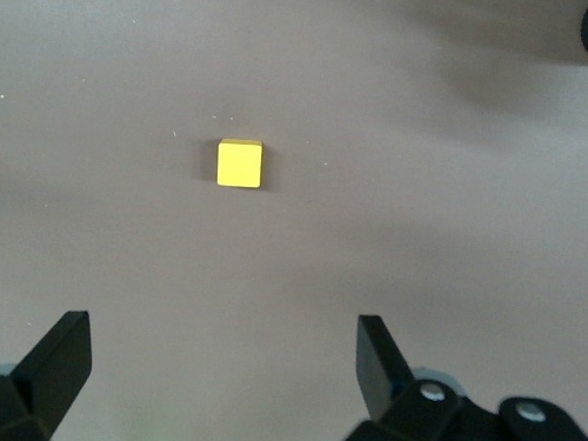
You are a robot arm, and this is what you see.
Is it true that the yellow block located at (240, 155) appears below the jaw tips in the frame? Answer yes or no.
No
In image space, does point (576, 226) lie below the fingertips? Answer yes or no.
No
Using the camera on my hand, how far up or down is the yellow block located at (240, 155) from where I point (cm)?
2.3 cm up
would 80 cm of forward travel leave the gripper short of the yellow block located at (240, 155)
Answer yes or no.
No
